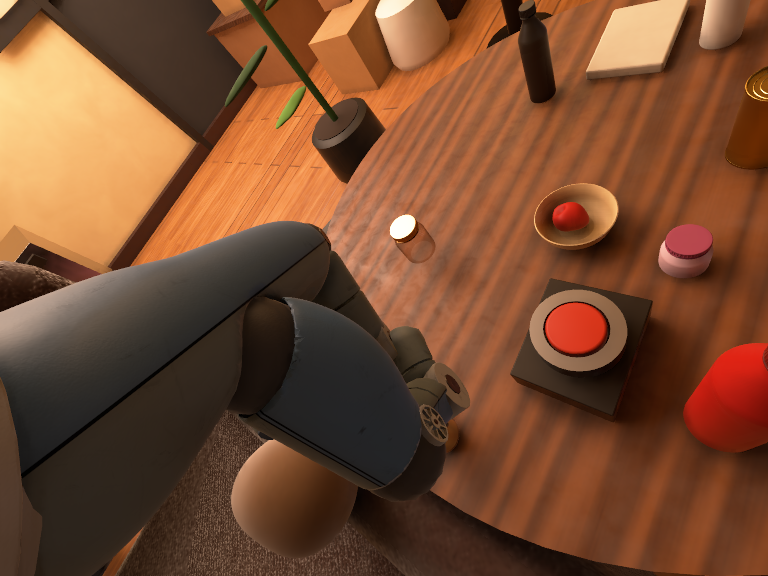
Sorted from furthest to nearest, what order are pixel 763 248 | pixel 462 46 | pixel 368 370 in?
pixel 462 46, pixel 763 248, pixel 368 370

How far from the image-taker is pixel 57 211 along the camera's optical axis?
119.45 inches

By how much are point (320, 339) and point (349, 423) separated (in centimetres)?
2.9

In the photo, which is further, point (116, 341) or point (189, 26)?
point (189, 26)

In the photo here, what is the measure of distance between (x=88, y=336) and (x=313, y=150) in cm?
288.4

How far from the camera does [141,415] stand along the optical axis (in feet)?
0.237

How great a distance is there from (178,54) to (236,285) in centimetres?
434.0

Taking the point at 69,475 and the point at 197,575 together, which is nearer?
the point at 69,475

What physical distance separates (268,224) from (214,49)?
444.5 cm

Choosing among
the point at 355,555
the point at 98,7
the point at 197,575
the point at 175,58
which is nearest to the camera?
the point at 355,555

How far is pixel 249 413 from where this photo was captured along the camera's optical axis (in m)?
0.115

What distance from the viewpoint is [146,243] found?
11.495 ft

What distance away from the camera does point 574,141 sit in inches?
27.45

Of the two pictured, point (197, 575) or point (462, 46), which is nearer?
point (197, 575)

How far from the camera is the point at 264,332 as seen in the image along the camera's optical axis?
109 mm

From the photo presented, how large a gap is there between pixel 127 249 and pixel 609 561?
4049mm

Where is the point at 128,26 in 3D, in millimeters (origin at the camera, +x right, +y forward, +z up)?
(-2152, 3071, 2203)

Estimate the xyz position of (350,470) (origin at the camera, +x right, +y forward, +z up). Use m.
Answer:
(-0.012, 0.128, -0.064)

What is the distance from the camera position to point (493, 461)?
52.3cm

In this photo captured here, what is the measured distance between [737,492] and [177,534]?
1.174 meters

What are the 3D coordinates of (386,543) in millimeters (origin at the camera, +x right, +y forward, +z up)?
(4, 580, -406)

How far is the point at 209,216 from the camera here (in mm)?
3091

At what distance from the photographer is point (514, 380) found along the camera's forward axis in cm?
55.8
